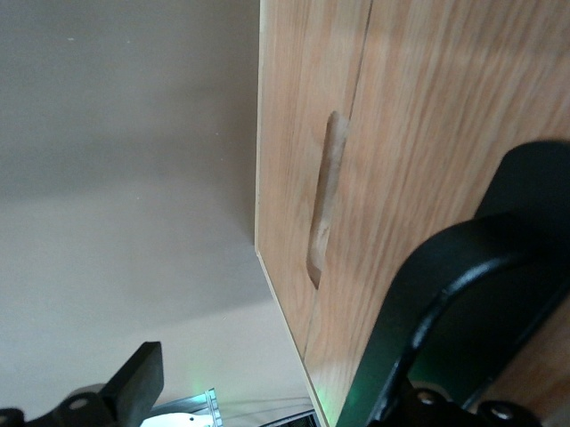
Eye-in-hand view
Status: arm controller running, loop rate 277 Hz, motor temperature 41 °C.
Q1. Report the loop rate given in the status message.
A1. The loop rate is 277 Hz.

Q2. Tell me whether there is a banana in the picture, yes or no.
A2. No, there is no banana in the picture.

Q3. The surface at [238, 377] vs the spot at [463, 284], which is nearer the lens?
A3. The spot at [463, 284].

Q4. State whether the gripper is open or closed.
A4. The gripper is open.

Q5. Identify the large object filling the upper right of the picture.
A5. It is a piece of wooden furniture with a long slot cut into its surface.

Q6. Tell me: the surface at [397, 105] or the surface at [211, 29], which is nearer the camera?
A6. The surface at [397, 105].

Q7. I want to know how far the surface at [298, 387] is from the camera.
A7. 69.0 cm.

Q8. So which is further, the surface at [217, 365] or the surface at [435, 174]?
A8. The surface at [217, 365].

